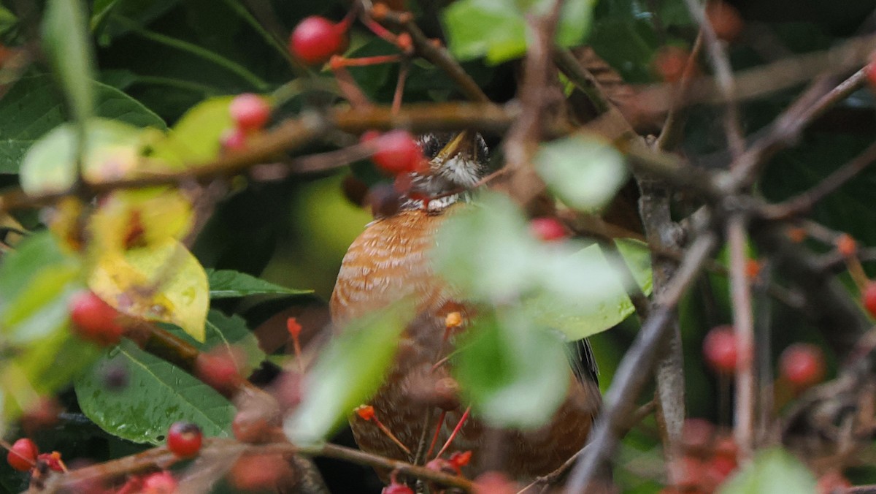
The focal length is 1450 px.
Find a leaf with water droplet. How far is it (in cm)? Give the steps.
Location: (150, 397)
Edges: (74, 385), (232, 413)
Size in the image = sqrt((232 - 74)^2 + (413 - 385)^2) = 160 px
Real size ≈ 5.8 cm
Distance from the camera = focal length * real size / size in the image = 1450 * 5.8 / 160 = 52.6 cm
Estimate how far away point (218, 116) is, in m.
0.35
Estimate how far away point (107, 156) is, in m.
0.36
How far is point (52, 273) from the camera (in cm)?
31.5
